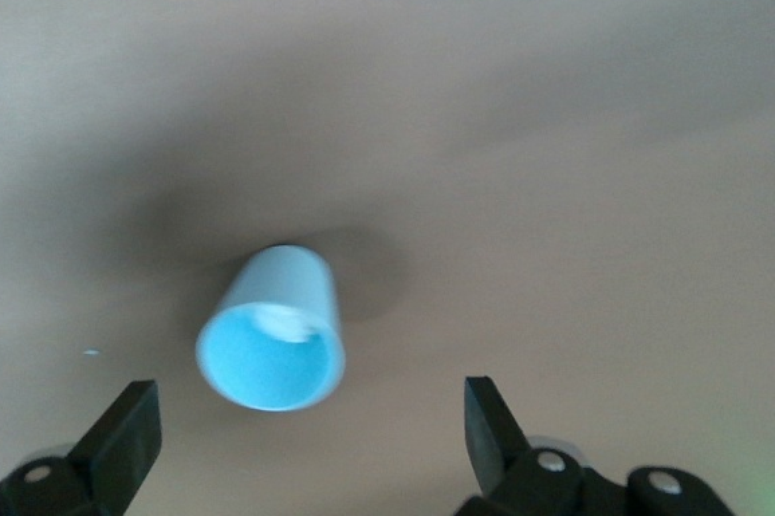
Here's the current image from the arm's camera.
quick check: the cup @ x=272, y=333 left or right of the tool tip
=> left
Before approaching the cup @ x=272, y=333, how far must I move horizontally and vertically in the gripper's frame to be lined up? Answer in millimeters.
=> left: 34 mm, down: 41 mm
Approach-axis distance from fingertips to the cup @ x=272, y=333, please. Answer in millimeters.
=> 148 mm
